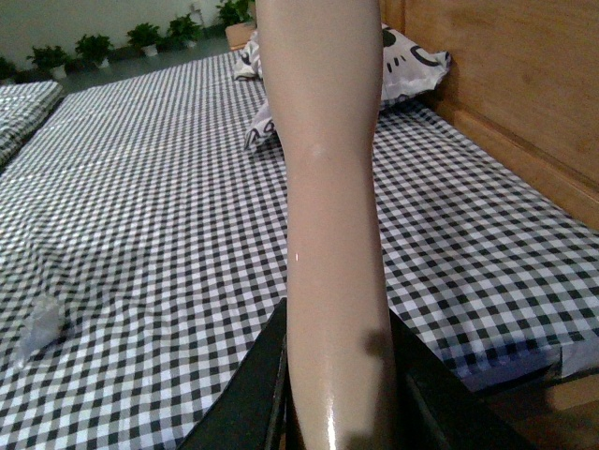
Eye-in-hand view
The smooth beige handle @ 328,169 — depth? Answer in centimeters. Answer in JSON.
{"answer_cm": 9.2}
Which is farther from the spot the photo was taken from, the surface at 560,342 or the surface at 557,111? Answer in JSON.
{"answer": "surface at 557,111"}
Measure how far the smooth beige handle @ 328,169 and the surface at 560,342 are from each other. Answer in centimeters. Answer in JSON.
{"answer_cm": 40.1}
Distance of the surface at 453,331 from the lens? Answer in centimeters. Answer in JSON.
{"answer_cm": 38.4}
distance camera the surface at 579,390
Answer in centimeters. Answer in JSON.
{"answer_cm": 40.9}
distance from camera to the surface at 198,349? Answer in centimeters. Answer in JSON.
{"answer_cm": 42.0}
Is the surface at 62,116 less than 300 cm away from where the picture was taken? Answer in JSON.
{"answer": true}
